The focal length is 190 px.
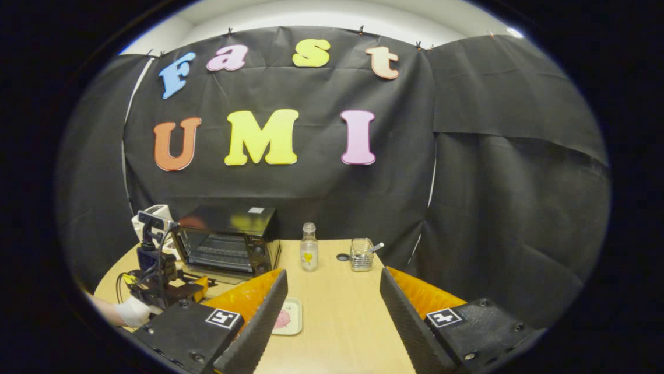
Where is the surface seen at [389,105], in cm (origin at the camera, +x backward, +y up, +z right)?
(-85.2, 48.7, 29.8)

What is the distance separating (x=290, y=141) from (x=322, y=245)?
547mm

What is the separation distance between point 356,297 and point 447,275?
604mm

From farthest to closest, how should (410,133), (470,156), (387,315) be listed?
1. (410,133)
2. (470,156)
3. (387,315)

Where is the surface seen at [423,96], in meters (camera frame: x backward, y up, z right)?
(-0.881, 0.618, 0.536)

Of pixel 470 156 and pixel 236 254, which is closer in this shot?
pixel 236 254

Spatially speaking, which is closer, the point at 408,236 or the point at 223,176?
the point at 223,176

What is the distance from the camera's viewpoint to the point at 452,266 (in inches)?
27.55

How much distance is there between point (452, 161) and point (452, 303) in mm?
928

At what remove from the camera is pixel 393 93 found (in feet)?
2.79

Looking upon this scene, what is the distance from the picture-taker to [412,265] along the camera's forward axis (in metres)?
1.03

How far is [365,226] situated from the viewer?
0.95 m

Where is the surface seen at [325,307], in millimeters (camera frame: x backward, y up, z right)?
(-401, -362, -17)

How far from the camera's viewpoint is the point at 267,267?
0.48 meters

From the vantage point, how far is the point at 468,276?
0.57 m

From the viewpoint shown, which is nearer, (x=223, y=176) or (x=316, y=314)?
(x=316, y=314)

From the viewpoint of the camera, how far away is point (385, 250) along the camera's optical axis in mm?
999

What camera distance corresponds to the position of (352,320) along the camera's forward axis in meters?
0.35

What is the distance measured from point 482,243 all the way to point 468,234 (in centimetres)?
10.1

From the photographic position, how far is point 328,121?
0.84 meters

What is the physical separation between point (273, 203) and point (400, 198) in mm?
652

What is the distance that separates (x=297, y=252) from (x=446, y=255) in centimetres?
73.6

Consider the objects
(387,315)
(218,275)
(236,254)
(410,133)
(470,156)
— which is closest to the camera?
(387,315)
